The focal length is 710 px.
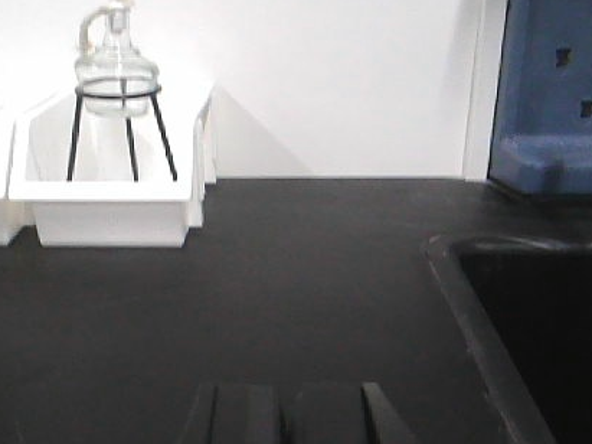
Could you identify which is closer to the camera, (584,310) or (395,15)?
(584,310)

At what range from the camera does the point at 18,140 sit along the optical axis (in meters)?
0.621

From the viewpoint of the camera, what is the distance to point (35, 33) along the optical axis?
0.785 m

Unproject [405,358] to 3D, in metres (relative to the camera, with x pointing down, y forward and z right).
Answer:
(0.091, 0.472, 0.073)

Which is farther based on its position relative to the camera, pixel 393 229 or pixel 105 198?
pixel 393 229

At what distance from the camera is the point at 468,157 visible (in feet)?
2.721

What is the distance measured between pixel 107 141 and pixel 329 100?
0.821 feet

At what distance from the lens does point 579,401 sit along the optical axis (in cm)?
69.7

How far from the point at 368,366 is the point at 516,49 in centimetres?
45.2

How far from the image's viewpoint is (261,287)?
0.570 meters

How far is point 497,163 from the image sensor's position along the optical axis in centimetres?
80.2

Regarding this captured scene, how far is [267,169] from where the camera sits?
2.767 feet

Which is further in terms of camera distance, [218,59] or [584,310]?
[218,59]

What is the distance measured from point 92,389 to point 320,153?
46.9 centimetres

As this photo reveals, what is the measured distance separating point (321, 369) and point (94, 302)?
194 millimetres

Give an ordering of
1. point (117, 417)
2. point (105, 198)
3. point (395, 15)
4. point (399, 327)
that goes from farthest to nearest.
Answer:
point (395, 15)
point (105, 198)
point (399, 327)
point (117, 417)

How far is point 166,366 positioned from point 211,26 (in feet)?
1.469

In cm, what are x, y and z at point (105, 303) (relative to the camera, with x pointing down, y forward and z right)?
(6.2, 54.1, -14.5)

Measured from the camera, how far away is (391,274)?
594 millimetres

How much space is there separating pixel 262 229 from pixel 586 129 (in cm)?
38.6

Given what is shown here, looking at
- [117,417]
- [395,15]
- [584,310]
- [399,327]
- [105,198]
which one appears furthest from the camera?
[395,15]

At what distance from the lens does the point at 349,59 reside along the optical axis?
799mm

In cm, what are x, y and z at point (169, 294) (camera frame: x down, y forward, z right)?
(5.7, 55.5, -9.9)
